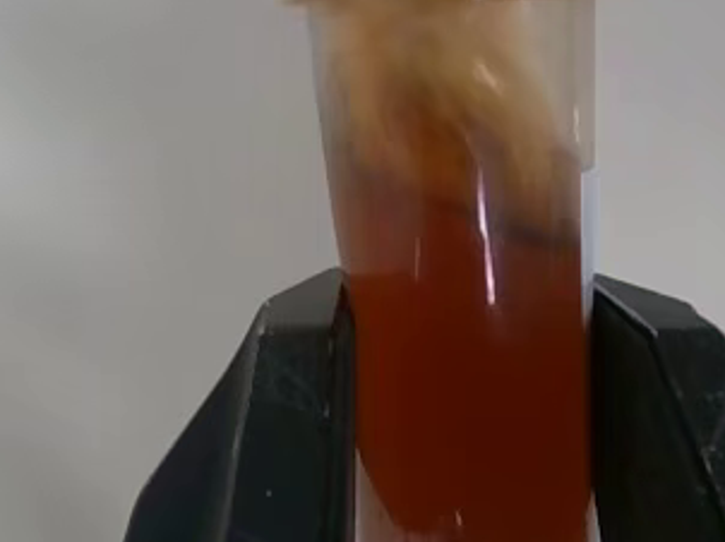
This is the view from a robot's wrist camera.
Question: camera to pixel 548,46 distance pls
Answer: 8.0 cm.

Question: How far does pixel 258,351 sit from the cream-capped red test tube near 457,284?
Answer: Roughly 1.8 cm.

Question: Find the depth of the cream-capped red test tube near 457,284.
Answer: 8.2 cm, roughly.

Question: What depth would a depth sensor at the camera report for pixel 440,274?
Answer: 8.2 cm from the camera.

